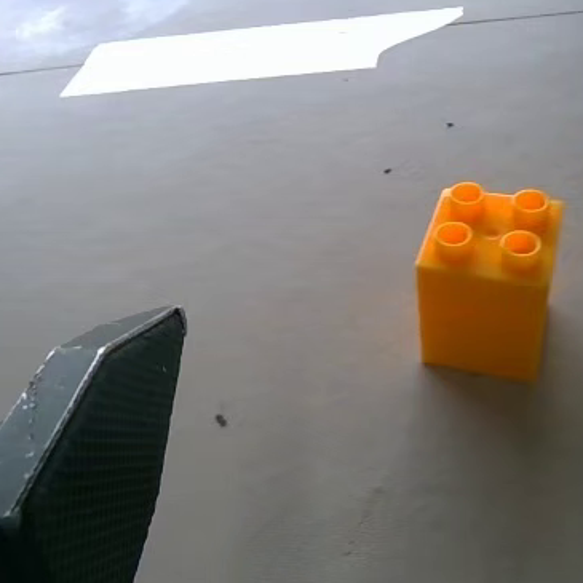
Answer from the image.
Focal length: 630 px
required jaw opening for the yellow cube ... 29mm
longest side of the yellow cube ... 43mm
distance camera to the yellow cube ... 136mm
